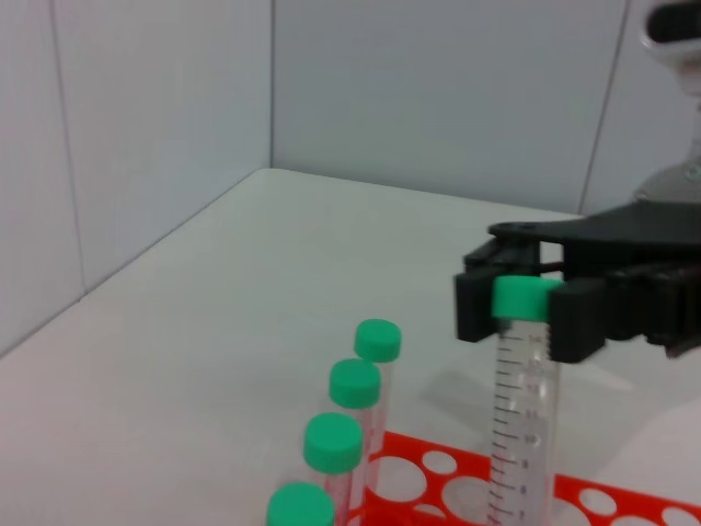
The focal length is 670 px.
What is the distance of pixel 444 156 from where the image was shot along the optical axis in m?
0.785

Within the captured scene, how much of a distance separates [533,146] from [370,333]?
533 millimetres

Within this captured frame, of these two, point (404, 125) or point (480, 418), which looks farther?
point (404, 125)

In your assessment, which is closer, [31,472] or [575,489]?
[575,489]

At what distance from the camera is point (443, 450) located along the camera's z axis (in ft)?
1.065

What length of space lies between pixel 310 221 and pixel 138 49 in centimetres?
24.4

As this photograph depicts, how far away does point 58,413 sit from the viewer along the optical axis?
0.398 m

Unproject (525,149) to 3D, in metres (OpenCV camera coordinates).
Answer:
(0.206, -0.132, 0.760)

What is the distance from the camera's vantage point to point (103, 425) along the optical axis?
39.3cm

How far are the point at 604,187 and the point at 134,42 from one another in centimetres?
52.2

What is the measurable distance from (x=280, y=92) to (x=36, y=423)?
51.7 cm

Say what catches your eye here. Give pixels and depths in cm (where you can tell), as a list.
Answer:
- tube [520, 407]
- grey wall [438, 100]: 75.9 cm
- rack [615, 496]: 30.6 cm

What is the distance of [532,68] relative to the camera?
2.368ft

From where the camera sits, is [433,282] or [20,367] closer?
[20,367]

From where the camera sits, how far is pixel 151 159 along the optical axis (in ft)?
1.870

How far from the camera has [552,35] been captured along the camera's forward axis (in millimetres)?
704

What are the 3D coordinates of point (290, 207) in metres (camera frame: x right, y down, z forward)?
(-0.056, -0.063, 0.717)

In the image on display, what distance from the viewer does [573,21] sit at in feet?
2.276
